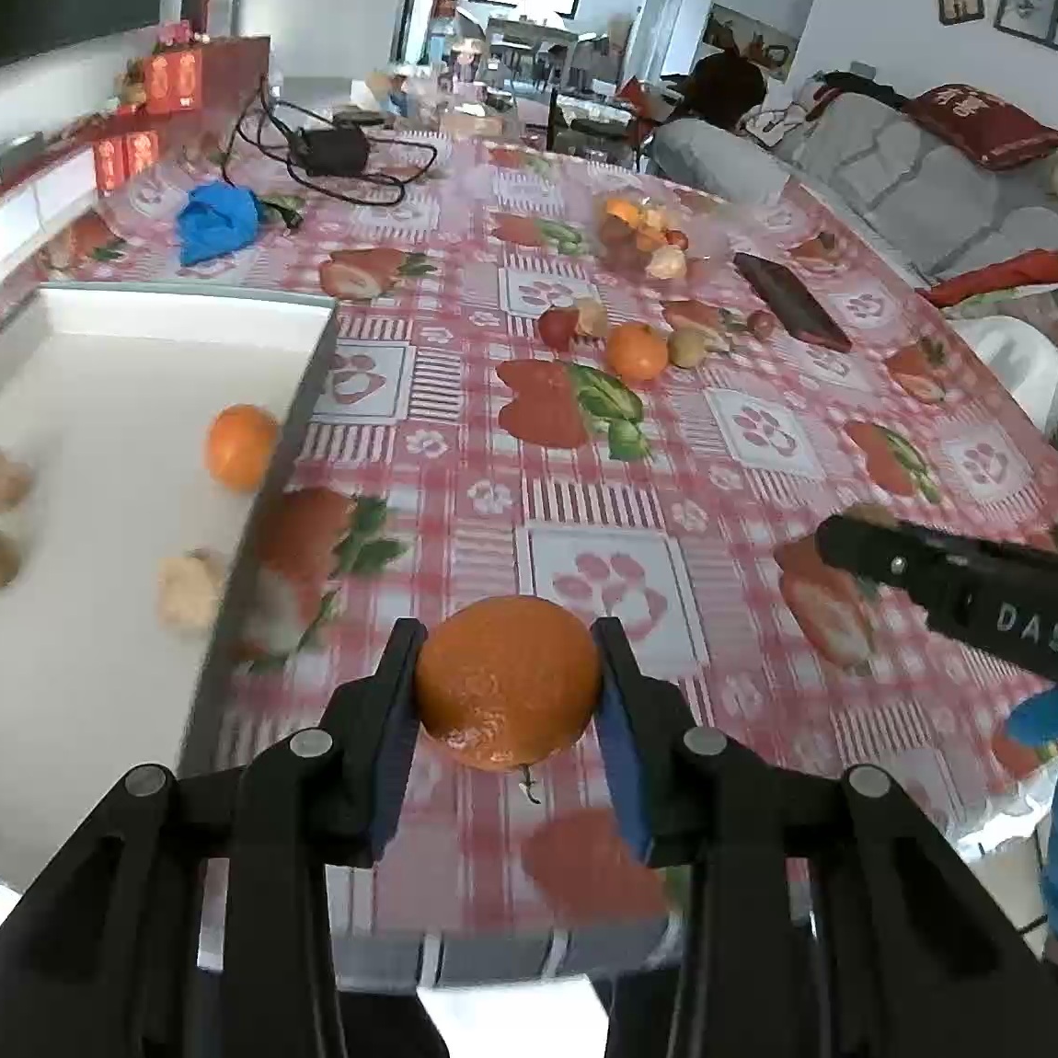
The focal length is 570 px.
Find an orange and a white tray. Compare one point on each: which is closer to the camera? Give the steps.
Orange: pixel (511, 669), depth ≈ 9.2 cm
White tray: pixel (40, 661), depth ≈ 14.7 cm
Comparison: 9.2 < 14.7
Closer: orange
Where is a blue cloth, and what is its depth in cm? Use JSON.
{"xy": [220, 216], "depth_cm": 37.7}
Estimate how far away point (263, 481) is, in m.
0.188
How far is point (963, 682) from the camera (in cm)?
22.0
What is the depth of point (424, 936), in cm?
12.8
